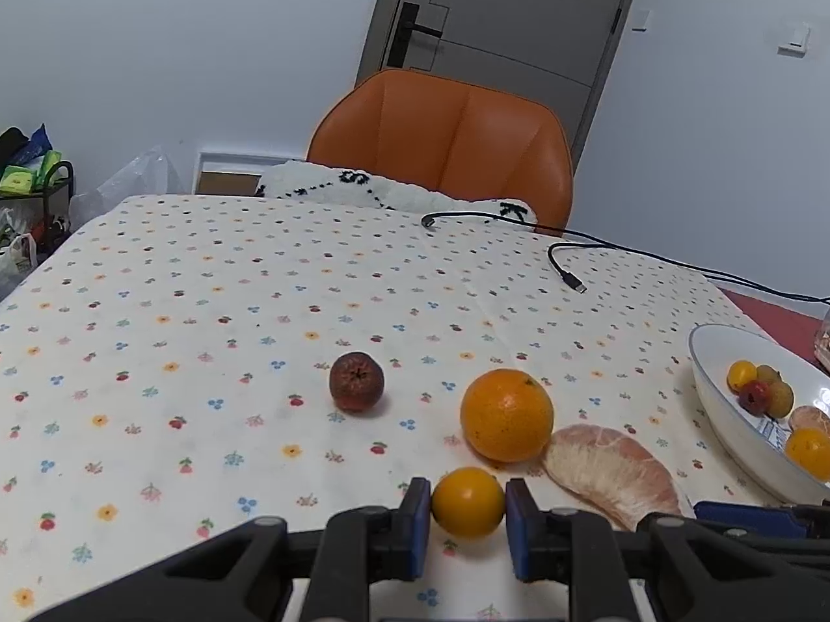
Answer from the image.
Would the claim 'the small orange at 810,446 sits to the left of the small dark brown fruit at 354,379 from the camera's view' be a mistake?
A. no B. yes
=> B.
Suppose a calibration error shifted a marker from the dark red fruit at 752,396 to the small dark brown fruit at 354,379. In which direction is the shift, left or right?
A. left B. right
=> A.
